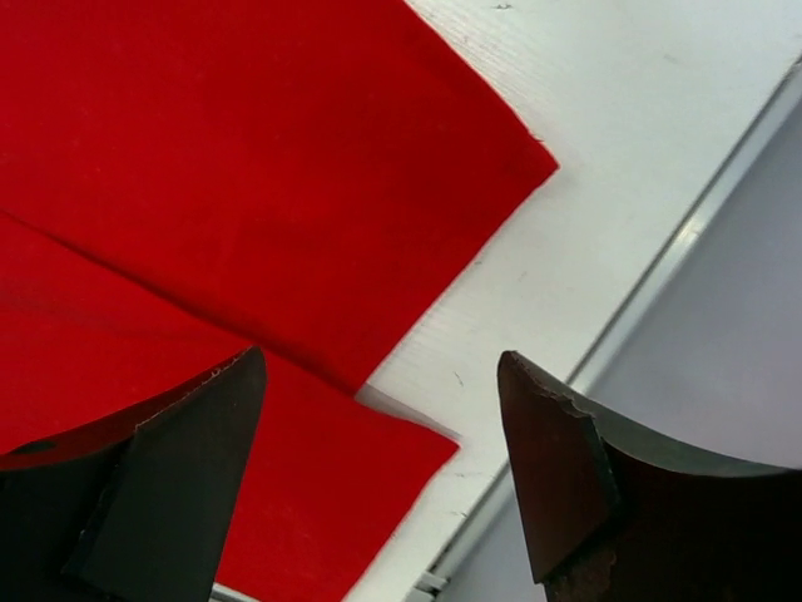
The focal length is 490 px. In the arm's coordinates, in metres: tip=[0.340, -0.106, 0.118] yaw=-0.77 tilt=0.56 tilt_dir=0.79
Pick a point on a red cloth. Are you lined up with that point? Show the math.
Red cloth: pixel (291, 168)
Spot straight below the gripper: (388, 276)
Error right in the picture ≈ -0.045 m
Error up in the picture ≈ 0.052 m
Picture right, in the arm's axes = (cos(yaw), sin(yaw)) = (cos(-0.77), sin(-0.77)) = (0.718, -0.696)
Picture up, in the arm's axes = (-sin(yaw), cos(yaw)) = (0.696, 0.718)
Move = error right × picture right + error up × picture up = -0.045 × (0.718, -0.696) + 0.052 × (0.696, 0.718) = (0.004, 0.069) m
Goal = tip + move = (0.340, -0.106) + (0.004, 0.069) = (0.344, -0.037) m
Distance to move = √(0.004² + 0.069²) = 0.069 m
Lined up (within 0.02 m)? 0.069 ≥ 0.02, so no
